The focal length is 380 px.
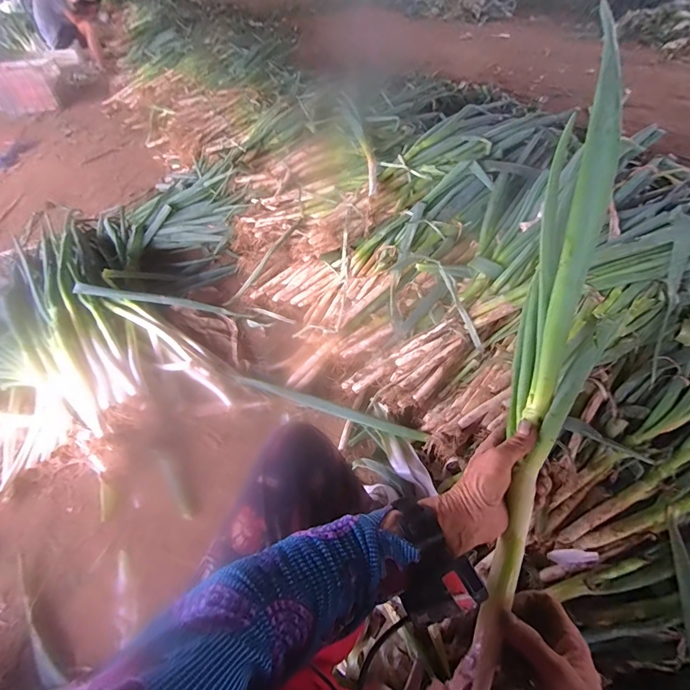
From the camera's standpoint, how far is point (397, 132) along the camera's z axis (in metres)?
1.39

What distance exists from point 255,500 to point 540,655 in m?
0.32

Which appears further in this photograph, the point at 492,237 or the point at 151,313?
the point at 151,313

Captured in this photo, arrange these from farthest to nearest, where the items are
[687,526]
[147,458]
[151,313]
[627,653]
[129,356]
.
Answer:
1. [151,313]
2. [129,356]
3. [147,458]
4. [687,526]
5. [627,653]

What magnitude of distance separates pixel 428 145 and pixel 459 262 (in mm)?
428

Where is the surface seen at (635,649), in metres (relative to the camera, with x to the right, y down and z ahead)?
(0.481, 0.504, 0.625)

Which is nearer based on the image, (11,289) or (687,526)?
(687,526)

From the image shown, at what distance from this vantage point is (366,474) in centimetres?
89.7

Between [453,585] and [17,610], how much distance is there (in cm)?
92.6

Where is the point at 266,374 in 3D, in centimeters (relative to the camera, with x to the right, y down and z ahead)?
(-22.7, 8.5, 109.3)

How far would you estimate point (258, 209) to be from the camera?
4.387 ft

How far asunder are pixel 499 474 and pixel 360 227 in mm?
932

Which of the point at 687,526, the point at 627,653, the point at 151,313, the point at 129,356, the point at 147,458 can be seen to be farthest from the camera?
the point at 151,313

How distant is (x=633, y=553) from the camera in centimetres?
69.6

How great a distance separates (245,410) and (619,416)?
87.5 cm

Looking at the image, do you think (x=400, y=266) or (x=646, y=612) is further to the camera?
(x=400, y=266)

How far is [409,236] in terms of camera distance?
3.502 ft

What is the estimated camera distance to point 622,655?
621 mm

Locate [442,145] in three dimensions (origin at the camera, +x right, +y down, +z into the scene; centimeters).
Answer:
(30.7, -62.6, 118.7)

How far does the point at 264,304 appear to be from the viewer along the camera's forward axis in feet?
4.08

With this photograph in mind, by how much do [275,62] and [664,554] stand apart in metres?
2.80

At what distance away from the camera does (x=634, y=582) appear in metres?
0.68

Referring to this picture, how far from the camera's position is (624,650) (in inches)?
24.62
